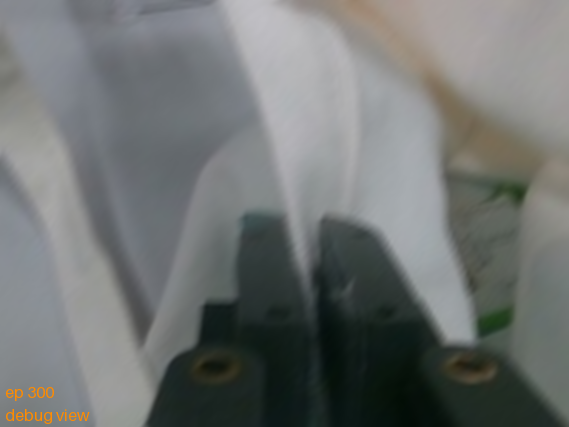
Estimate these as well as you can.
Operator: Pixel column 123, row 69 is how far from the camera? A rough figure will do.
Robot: Looks like 11in.
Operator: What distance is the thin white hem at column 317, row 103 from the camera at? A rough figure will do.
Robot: I'd estimate 5in.
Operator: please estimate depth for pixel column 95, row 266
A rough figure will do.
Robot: The depth is 9in.
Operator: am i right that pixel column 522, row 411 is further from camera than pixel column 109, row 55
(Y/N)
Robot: N.
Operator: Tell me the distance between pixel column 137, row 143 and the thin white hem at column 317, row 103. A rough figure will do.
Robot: About 6in, straight-line.
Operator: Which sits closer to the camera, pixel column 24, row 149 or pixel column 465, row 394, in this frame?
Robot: It looks like pixel column 465, row 394 is nearer.
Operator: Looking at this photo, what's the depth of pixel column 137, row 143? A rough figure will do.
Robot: Estimated at 11in.
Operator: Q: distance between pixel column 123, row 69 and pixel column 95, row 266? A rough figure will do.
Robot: ~4in
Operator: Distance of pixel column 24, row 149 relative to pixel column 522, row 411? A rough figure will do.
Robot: I get 9in.
